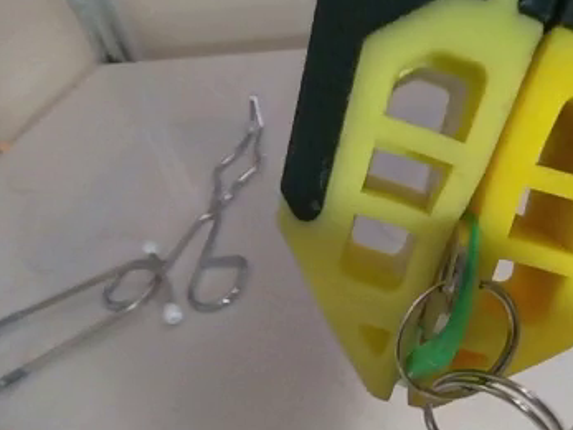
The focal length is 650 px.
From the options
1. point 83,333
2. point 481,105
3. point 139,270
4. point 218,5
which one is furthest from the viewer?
point 218,5

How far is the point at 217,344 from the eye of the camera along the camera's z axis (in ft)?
1.302

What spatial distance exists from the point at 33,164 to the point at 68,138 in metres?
0.045

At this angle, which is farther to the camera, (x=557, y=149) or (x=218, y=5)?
(x=218, y=5)

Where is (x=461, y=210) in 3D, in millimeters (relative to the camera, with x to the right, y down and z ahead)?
(22, -1, 81)

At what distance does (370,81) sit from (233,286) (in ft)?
1.200

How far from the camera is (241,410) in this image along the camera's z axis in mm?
352

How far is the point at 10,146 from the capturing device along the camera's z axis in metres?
0.714

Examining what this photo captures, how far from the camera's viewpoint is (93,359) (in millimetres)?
420

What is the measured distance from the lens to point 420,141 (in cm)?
7.9

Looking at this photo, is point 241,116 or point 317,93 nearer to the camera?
point 317,93

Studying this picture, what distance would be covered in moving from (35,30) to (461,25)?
0.810m

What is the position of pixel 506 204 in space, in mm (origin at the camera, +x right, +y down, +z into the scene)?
(28, -1, 80)

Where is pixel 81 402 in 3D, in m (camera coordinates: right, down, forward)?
(-0.120, 0.111, 0.394)

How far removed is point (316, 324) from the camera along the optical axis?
0.385m

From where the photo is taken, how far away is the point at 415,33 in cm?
7.4

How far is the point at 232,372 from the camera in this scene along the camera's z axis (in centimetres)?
37.6

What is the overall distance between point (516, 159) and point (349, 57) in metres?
0.023

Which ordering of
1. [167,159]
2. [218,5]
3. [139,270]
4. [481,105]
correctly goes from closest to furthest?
[481,105] < [139,270] < [167,159] < [218,5]

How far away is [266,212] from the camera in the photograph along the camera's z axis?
49.1cm

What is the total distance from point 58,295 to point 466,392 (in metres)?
0.429

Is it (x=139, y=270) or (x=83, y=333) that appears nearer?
(x=83, y=333)

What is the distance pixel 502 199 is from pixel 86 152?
613mm
